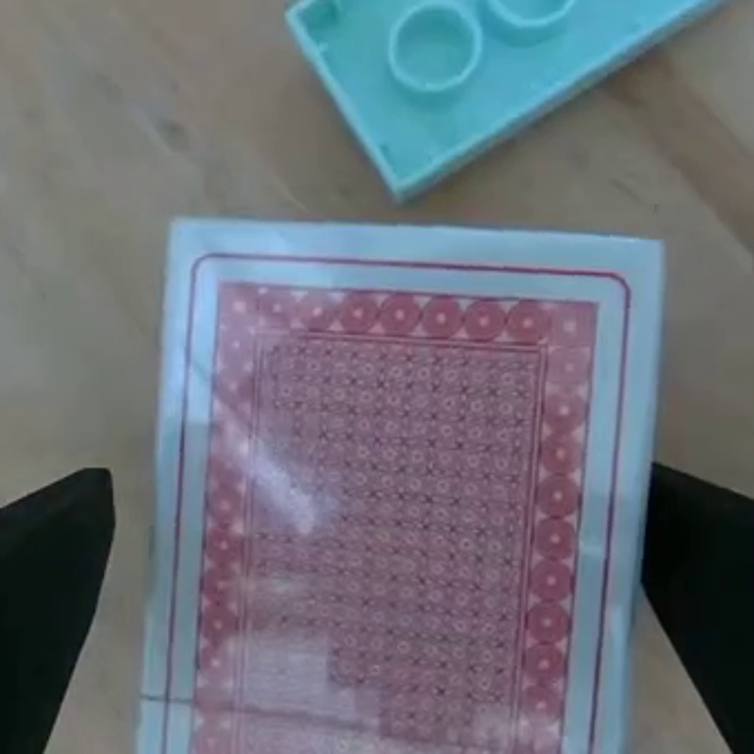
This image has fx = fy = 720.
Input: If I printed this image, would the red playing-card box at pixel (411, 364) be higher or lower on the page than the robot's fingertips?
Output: Higher.
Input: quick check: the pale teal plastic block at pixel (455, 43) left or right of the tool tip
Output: Right.
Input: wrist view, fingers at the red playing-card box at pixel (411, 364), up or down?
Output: Up.
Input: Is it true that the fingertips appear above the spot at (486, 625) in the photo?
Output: Yes.
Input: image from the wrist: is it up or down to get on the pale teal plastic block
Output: Up.
